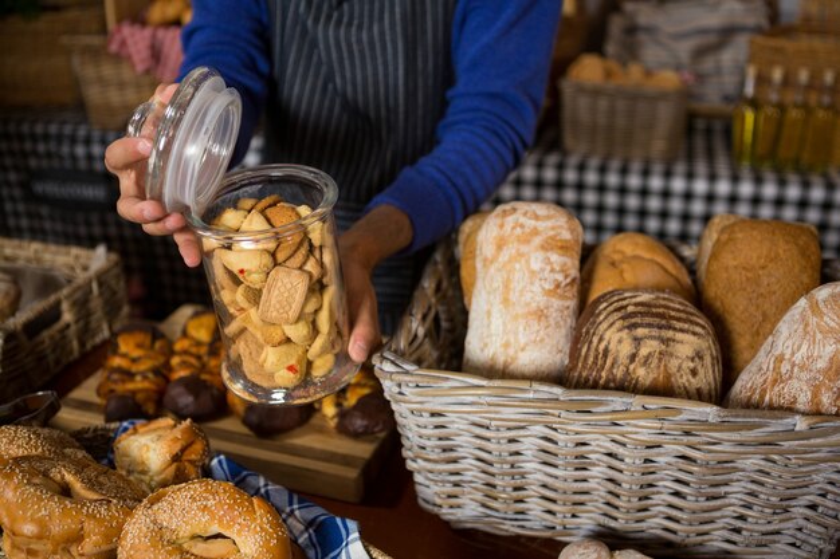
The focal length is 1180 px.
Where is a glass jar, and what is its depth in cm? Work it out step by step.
Location: (255, 245)
Opposite edges: (180, 85), (322, 396)
Apparent size = sqrt((322 - 180)^2 + (396 - 85)^2) = 342 px
Real size: about 35.0 cm
Distance from the camera = focal length * real size / apparent size = 1180 * 35.0 / 342 = 120.8 cm
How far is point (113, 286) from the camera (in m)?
1.763
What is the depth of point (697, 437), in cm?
116.1
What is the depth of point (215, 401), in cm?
148.3
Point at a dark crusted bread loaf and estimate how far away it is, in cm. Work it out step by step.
Location: (756, 283)
Opposite edges: (725, 389), (784, 221)
Apparent size = sqrt((784 - 725)^2 + (389 - 221)^2) = 178 px
Real size: about 20.6 cm
Distance from the camera = focal length * real size / apparent size = 1180 * 20.6 / 178 = 136.6 cm
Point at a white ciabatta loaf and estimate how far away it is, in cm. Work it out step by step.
Location: (523, 292)
Opposite edges: (511, 377), (538, 203)
Apparent size = sqrt((538 - 511)^2 + (377 - 203)^2) = 176 px
Real size: about 20.3 cm
Distance from the camera = focal length * real size / apparent size = 1180 * 20.3 / 176 = 136.1 cm
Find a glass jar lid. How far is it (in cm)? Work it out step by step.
Location: (189, 141)
Opposite edges: (171, 211), (207, 67)
Apparent size = sqrt((207 - 171)^2 + (211 - 67)^2) = 148 px
Real size: about 14.3 cm
Distance from the camera = focal length * real size / apparent size = 1180 * 14.3 / 148 = 114.0 cm
